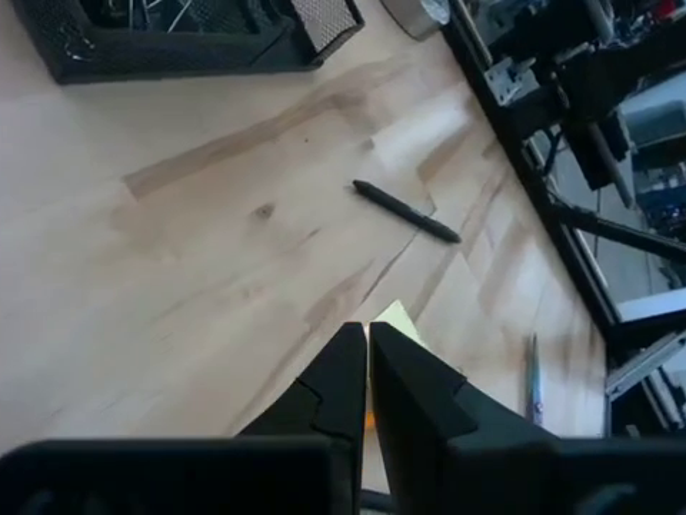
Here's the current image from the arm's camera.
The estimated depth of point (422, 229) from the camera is 39.4 cm.
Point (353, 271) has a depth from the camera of 30.5 cm.
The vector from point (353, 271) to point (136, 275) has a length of 14.7 cm.
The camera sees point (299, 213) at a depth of 28.5 cm.
